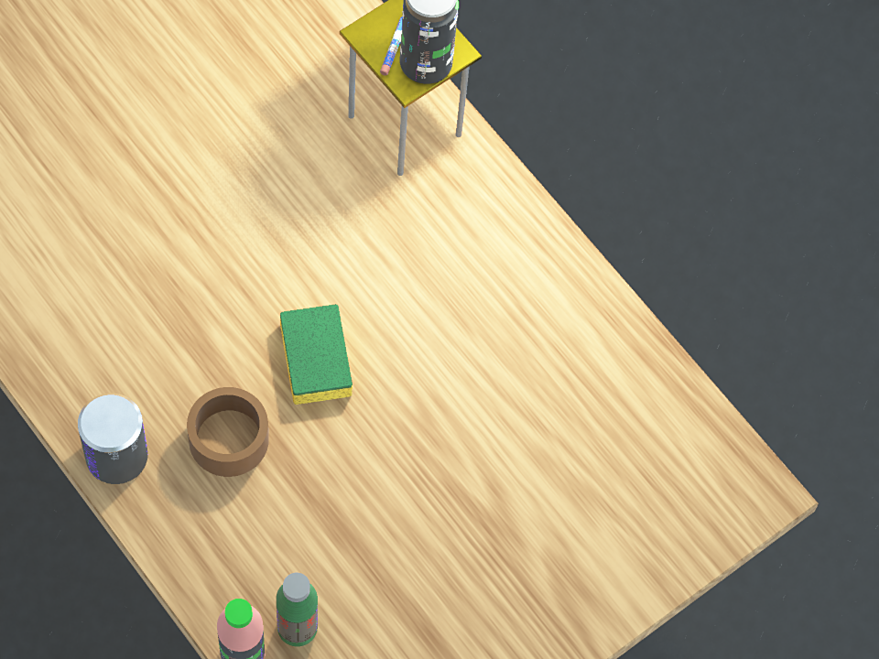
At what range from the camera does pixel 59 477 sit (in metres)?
3.69

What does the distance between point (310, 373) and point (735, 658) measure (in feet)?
3.54

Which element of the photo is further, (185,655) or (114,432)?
(185,655)

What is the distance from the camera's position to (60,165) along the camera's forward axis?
2.99 meters

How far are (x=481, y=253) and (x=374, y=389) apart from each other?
23.0cm

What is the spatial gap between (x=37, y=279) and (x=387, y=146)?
1.552 ft

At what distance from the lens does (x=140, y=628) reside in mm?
3595

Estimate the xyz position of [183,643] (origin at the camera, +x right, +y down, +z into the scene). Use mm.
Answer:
(-387, 476, 3588)

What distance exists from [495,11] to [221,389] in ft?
4.79

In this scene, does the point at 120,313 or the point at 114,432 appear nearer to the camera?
the point at 114,432

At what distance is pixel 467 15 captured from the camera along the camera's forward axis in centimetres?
408.4

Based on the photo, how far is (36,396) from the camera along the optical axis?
2856mm

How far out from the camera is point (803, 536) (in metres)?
3.71

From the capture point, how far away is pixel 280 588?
264.7cm

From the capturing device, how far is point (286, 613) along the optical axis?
2.64 meters

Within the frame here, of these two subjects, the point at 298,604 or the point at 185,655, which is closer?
the point at 298,604

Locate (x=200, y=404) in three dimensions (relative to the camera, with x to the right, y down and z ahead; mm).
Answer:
(-284, 88, 2810)
